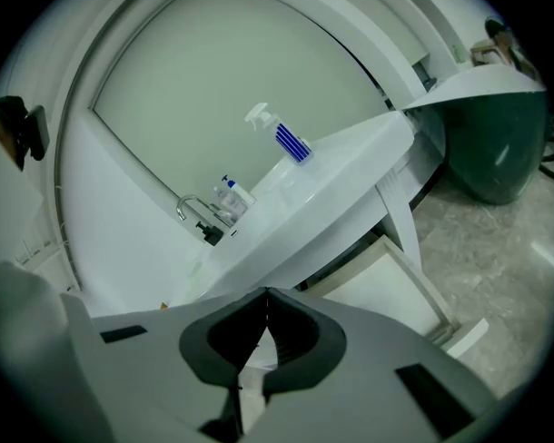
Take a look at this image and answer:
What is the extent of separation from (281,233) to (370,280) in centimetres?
27.7

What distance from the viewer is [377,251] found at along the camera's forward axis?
0.290m

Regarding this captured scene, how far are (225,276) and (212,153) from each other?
30.52 inches

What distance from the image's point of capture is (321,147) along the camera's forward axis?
14.66 inches

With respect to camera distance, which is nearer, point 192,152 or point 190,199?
point 190,199

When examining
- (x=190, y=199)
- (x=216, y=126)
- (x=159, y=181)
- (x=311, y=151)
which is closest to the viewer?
(x=311, y=151)

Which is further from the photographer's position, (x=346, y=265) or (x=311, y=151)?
(x=311, y=151)

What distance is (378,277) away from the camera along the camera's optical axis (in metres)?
0.277

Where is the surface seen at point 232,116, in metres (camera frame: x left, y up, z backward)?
(0.244, 0.600, -0.649)

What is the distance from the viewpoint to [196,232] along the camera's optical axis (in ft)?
2.522

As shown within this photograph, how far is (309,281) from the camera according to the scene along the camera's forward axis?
367 mm

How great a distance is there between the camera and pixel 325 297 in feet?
1.124

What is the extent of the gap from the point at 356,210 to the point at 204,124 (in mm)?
893

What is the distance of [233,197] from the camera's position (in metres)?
0.586

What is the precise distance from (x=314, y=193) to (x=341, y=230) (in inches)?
3.99

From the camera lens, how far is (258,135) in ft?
2.319

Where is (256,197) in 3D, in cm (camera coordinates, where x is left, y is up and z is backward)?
(9.1, 10.8, -60.3)

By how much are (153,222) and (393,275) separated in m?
1.138

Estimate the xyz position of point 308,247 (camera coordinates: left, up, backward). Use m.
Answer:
(-0.054, -0.045, -0.232)

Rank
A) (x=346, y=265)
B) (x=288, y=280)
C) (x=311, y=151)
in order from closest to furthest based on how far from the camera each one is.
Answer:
(x=288, y=280)
(x=346, y=265)
(x=311, y=151)

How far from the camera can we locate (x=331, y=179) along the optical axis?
158 millimetres

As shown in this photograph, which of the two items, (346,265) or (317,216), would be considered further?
(346,265)

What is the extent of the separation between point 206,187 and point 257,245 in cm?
78.5
